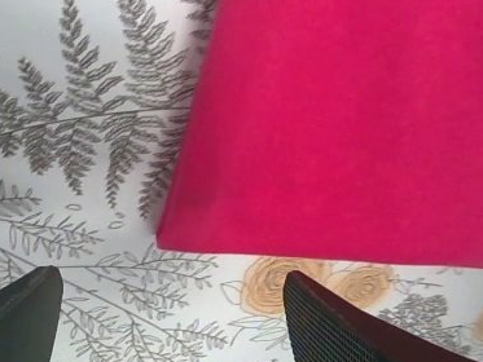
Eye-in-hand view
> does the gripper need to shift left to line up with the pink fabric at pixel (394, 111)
no
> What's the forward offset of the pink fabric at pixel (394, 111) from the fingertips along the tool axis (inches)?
Around 2.2 inches forward.
